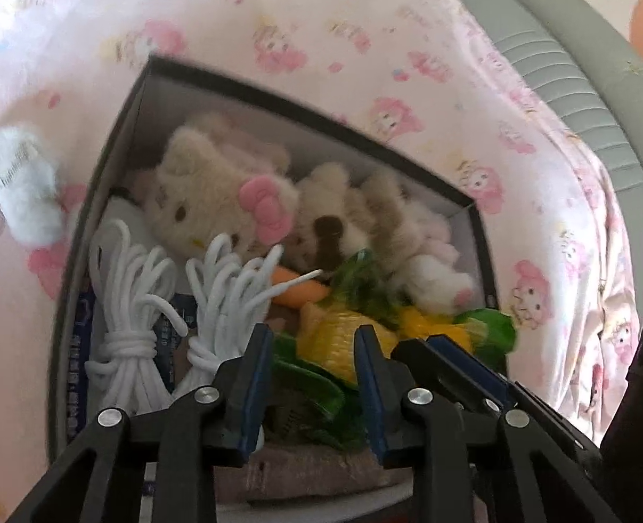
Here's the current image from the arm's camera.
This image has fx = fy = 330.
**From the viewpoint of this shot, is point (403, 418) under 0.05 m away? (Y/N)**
N

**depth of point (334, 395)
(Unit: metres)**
~0.149 m

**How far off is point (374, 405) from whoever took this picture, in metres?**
~0.079 m

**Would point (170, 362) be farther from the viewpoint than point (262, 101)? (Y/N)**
N

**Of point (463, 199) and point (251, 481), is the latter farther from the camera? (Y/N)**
N

